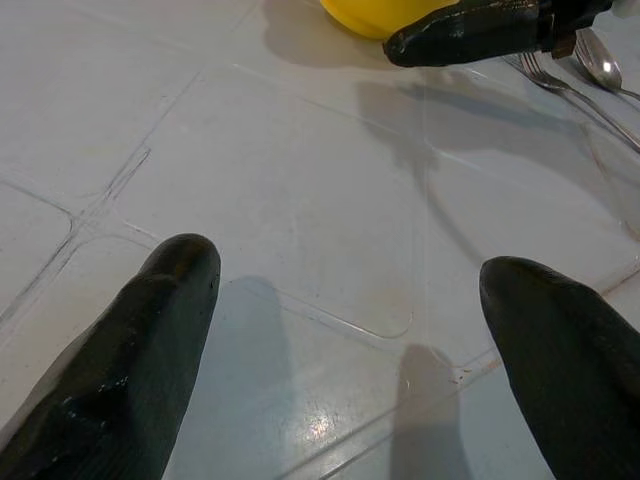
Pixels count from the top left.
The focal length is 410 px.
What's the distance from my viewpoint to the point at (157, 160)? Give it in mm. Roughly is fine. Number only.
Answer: 140
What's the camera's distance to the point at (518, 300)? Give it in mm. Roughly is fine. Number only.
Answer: 85
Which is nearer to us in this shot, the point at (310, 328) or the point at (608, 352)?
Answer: point at (608, 352)
